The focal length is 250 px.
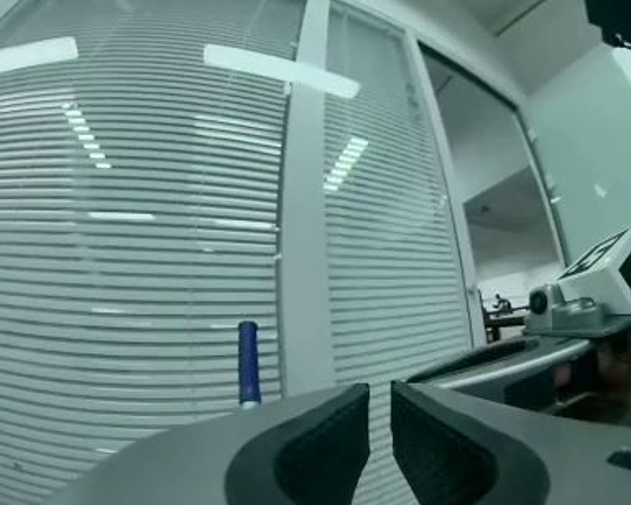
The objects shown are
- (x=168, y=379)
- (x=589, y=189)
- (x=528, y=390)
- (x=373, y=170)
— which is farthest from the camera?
(x=589, y=189)

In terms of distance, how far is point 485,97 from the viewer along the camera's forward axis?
1232mm

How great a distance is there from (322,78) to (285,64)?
0.119 meters

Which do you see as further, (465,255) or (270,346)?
(465,255)

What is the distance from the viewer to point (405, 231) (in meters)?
0.611

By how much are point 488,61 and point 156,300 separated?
2261mm

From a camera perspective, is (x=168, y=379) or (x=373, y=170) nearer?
(x=168, y=379)

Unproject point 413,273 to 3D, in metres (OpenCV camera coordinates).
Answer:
(0.242, 0.054, 0.581)

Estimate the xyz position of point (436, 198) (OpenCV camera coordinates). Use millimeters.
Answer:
(361, -170, 682)

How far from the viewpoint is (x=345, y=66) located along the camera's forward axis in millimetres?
731

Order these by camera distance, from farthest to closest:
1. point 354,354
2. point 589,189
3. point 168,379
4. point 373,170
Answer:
1. point 589,189
2. point 373,170
3. point 354,354
4. point 168,379

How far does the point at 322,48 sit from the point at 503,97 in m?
1.336

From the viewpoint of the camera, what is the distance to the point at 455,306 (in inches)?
23.42

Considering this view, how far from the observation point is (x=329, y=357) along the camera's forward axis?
0.462m

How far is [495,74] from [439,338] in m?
1.828

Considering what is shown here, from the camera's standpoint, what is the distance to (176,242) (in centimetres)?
45.3

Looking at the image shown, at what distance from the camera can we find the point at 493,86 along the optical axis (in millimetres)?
1133

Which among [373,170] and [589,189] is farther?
[589,189]

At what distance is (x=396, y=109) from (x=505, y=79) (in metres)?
1.418

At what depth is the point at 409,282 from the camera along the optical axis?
0.572m

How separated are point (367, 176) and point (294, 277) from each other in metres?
0.327

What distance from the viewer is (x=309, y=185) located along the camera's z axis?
0.558 meters

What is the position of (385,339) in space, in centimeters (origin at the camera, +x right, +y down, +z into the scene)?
(14.9, 19.4, 51.1)
